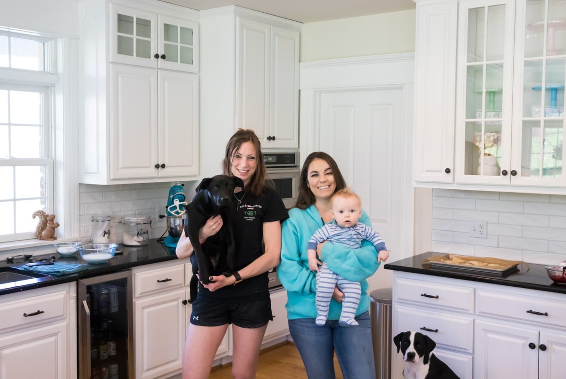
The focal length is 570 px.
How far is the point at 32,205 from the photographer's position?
3713mm

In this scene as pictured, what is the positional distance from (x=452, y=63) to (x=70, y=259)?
2609 millimetres

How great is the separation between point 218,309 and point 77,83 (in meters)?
2.11

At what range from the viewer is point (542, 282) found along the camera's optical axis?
118 inches

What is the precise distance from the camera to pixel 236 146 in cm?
241

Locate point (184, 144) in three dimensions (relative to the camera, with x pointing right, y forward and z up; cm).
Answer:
(-71, 414, 33)

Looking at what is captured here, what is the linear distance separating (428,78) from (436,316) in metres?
1.43

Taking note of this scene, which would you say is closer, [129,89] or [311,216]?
[311,216]

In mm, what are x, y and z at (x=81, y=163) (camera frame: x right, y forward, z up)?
(-1336, 3807, 175)

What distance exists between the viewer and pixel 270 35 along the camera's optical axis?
14.2 feet

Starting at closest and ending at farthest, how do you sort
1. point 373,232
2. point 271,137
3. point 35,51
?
point 373,232
point 35,51
point 271,137

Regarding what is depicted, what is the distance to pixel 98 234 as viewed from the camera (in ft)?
12.5

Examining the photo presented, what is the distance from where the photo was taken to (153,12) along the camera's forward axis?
386cm

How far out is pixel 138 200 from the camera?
4.20m

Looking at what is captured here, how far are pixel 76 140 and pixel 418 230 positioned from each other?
2.43 m

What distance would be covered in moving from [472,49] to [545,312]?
1.55 metres

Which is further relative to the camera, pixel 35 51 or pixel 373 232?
pixel 35 51

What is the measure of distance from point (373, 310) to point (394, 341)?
58 centimetres

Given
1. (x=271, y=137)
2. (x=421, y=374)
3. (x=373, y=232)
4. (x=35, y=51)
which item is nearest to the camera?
(x=373, y=232)

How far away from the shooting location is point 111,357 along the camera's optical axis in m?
3.39

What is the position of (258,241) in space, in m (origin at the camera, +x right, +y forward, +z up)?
(-0.11, 2.48, -0.22)

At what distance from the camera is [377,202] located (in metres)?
4.36
